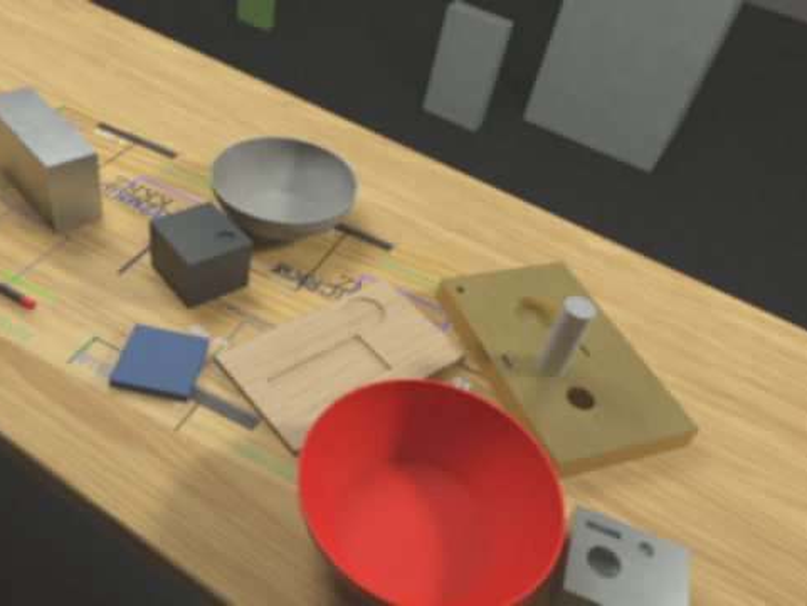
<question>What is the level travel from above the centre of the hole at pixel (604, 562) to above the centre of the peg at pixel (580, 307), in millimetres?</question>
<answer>176</answer>
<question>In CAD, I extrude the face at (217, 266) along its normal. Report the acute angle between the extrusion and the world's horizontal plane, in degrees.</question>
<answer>0</answer>
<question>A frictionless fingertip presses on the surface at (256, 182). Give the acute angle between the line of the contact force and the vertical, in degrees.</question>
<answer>38</answer>
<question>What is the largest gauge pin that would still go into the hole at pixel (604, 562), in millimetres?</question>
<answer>23</answer>
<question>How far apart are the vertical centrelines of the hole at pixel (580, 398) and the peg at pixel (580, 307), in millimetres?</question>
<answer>37</answer>
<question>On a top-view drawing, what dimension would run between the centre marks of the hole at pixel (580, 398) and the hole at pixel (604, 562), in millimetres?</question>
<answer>146</answer>
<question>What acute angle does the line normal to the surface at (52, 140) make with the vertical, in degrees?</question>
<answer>0</answer>
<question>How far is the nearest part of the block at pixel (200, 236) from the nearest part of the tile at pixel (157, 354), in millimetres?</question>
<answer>35</answer>
